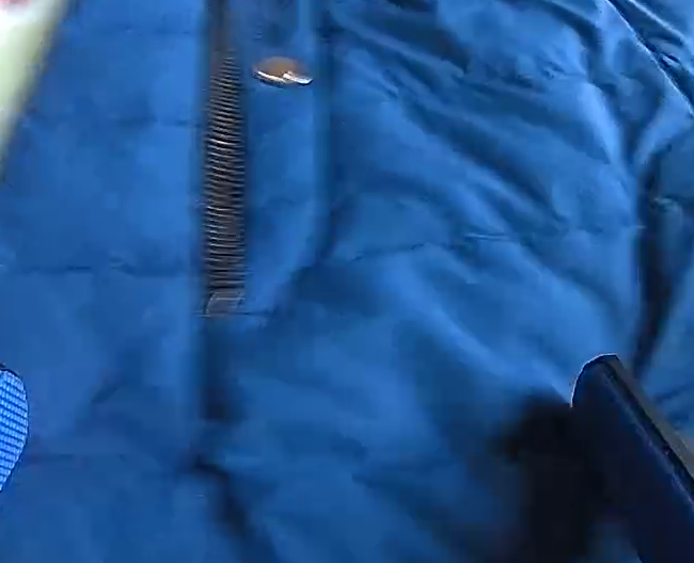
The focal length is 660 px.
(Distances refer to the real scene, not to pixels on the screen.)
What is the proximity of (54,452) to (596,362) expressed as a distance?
97mm

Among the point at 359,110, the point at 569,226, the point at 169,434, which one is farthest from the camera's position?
the point at 359,110

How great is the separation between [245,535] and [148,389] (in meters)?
0.035

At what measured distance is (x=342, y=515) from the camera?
0.340 feet

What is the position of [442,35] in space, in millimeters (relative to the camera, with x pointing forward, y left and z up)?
(176, -28, 69)

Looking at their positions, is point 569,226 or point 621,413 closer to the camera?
point 621,413

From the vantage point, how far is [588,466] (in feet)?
0.348

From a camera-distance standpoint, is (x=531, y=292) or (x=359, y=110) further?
(x=359, y=110)

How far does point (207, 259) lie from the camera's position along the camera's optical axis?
13.9 centimetres

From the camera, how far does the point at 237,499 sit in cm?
10.5

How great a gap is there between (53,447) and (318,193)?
0.079m

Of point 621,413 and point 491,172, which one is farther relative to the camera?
point 491,172

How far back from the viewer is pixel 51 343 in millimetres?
125

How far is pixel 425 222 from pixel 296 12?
9.8cm

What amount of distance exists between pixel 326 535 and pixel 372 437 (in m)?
0.019

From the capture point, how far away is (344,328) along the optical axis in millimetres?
125

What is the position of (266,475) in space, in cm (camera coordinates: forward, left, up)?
(10.8, 1.3, -3.3)

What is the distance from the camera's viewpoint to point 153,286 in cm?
13.5

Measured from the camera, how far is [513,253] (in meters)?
0.132

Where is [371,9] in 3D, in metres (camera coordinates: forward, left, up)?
(0.191, -0.008, 0.083)

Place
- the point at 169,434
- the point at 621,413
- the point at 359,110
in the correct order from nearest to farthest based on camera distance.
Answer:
the point at 621,413, the point at 169,434, the point at 359,110

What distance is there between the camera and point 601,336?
12.0 centimetres

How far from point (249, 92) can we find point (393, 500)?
117 mm
